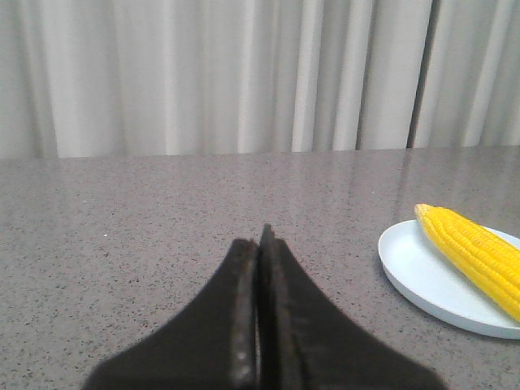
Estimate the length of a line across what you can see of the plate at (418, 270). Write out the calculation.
Actual size ≈ 14.4 cm
Opposite edges: (384, 232), (487, 335)
Size in the image = √((487 − 384)² + (335 − 232)²) = 146 px
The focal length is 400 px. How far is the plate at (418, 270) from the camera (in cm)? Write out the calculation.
Distance from the camera = focal length × actual size ÷ size in the image = 400 × 14.4 ÷ 146 = 39.5 cm
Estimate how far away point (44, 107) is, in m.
0.685
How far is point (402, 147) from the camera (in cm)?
82.8
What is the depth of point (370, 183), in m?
0.646
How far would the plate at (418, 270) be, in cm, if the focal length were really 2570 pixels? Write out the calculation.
Distance from the camera = focal length × actual size ÷ size in the image = 2570 × 14.4 ÷ 146 = 253.5 cm
